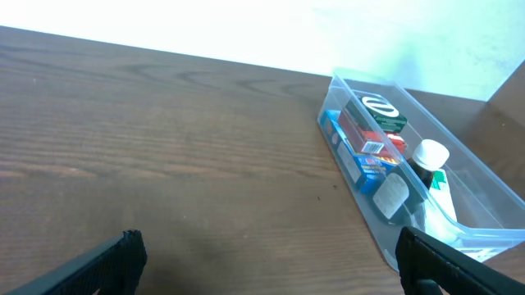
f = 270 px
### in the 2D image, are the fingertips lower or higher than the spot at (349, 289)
higher

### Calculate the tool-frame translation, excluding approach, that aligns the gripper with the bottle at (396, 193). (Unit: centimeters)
right 15.2 cm, down 10.9 cm

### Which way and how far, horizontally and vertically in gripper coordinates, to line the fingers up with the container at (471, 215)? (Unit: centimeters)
right 25.9 cm, down 14.9 cm

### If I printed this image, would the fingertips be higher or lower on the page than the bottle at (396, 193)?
lower

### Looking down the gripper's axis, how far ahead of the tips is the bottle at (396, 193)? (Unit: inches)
7.1 in

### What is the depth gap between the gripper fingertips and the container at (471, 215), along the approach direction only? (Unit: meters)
0.188 m

